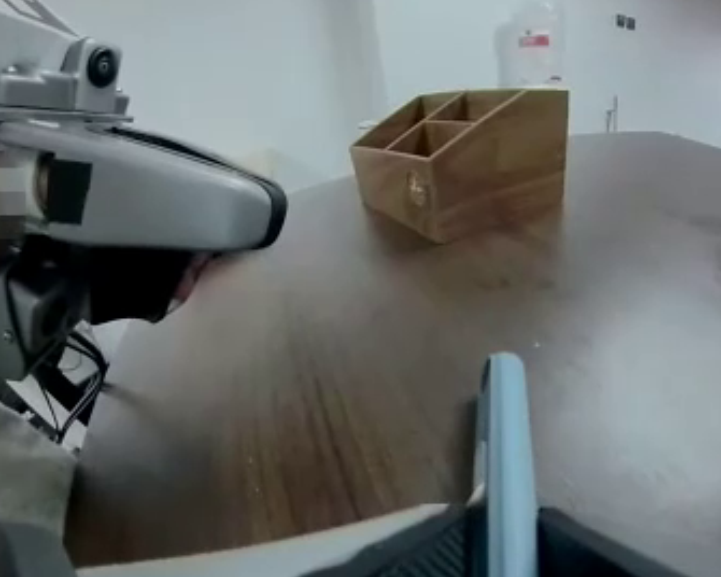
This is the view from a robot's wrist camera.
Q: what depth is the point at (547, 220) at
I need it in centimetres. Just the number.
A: 26
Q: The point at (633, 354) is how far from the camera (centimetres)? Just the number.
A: 11
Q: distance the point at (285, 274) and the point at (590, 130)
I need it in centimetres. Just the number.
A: 249
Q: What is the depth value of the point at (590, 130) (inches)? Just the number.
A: 73
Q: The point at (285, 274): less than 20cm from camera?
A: No
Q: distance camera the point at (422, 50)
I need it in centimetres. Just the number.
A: 137
